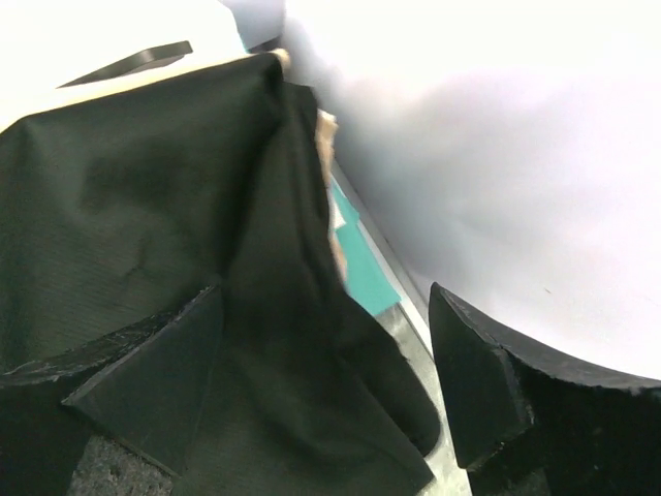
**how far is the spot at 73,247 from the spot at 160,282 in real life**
0.029m.

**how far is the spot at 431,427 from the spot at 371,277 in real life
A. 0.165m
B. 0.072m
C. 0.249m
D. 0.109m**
D

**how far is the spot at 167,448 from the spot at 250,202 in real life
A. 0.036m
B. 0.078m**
B

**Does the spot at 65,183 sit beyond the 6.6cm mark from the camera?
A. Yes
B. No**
A

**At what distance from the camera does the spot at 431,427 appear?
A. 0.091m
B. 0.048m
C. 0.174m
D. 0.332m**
C

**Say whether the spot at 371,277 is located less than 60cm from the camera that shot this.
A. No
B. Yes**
B

